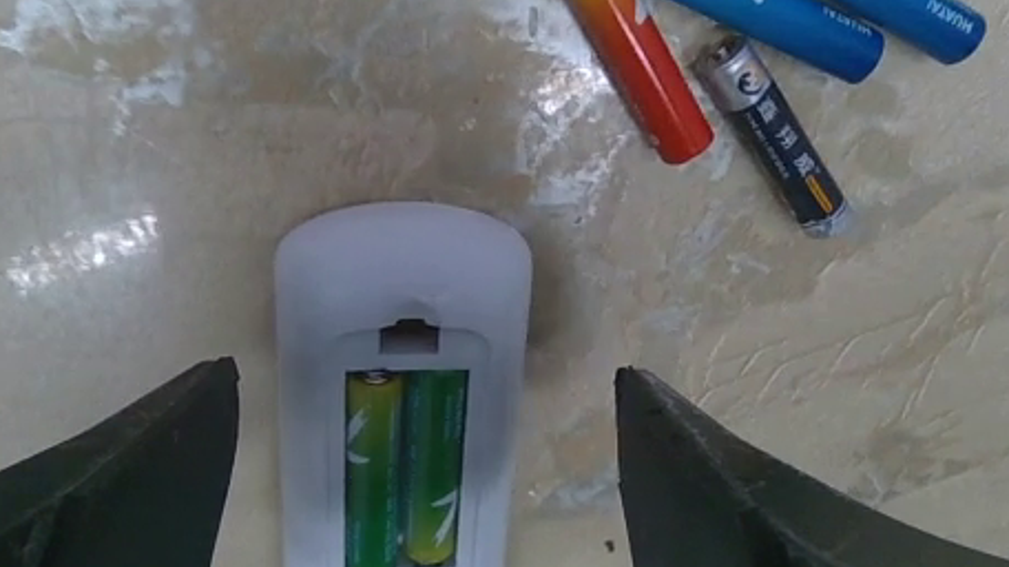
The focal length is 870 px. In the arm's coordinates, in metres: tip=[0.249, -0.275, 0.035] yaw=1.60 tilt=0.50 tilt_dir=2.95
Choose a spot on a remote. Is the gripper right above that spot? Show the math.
Remote: pixel (397, 295)
Spot straight below the gripper: (424, 374)
Offset right in the picture ~ -0.005 m
Offset up in the picture ~ 0.014 m
Picture right, in the arm's axes = (cos(yaw), sin(yaw)) = (cos(1.60), sin(1.60)) = (-0.029, 1.000)
Picture up, in the arm's axes = (-sin(yaw), cos(yaw)) = (-1.000, -0.029)
Move = offset right * picture right + offset up * picture up = -0.005 * (-0.029, 1.000) + 0.014 * (-1.000, -0.029) = (-0.014, -0.005) m
Goal = tip + move = (0.249, -0.275) + (-0.014, -0.005) = (0.235, -0.280) m
Length of the move = sqrt((-0.014)**2 + (-0.005)**2) = 0.015 m
Lined up (within 0.02 m)? 0.015 < 0.02, so yes
